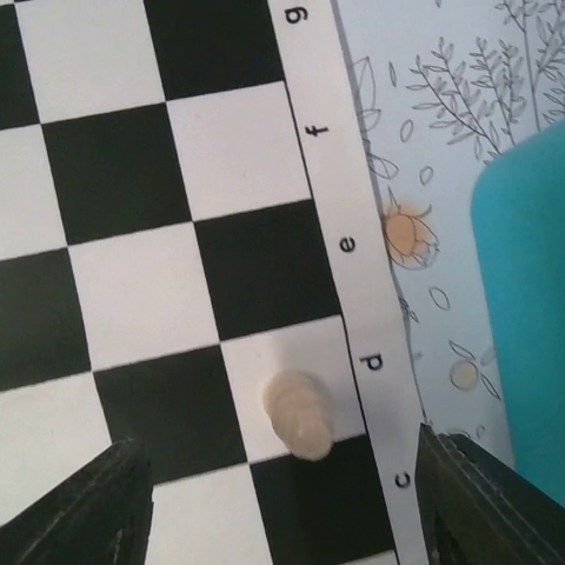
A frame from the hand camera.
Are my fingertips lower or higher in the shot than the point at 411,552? In the shot, the fingertips appear higher than the point at 411,552.
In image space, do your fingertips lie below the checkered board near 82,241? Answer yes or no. Yes.
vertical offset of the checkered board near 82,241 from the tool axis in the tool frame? It's 0.8 inches up.
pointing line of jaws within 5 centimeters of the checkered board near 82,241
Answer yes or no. No.
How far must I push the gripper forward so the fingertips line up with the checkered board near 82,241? That'd be 2.6 inches.
